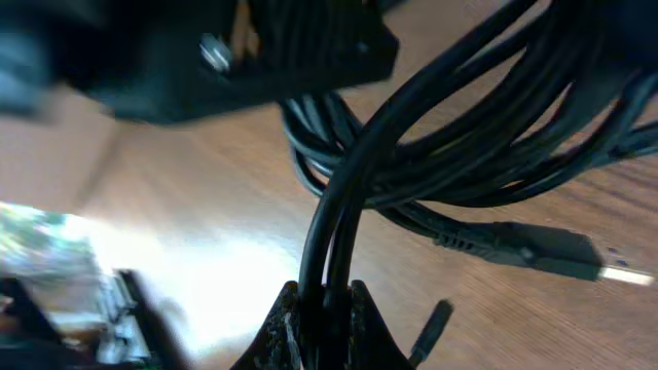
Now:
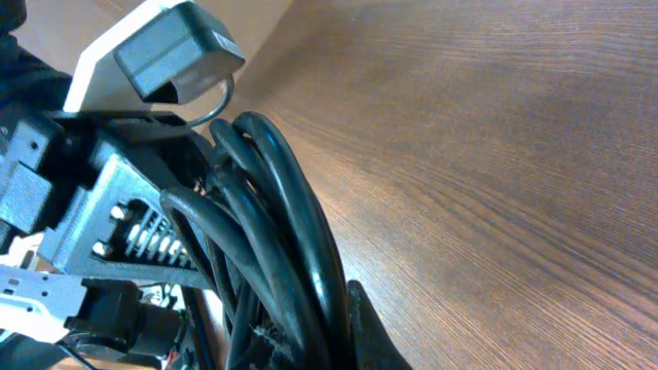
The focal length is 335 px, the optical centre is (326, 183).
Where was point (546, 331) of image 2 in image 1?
out of view
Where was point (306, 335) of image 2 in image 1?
on the gripper
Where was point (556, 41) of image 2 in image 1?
out of view
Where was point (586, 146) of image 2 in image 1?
out of view
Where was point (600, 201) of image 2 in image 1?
out of view
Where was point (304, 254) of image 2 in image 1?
moved
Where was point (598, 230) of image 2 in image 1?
out of view
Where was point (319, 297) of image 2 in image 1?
moved
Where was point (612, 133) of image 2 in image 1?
out of view
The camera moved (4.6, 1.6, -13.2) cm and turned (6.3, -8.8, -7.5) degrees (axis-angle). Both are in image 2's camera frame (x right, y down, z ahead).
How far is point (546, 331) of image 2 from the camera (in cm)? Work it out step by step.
Same point in image 1: out of view, so can't triangulate
Estimated depth: about 22.3 cm
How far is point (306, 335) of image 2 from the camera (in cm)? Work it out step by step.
Same point in image 1: it moves with the camera, so can't triangulate
Estimated depth: about 6.4 cm
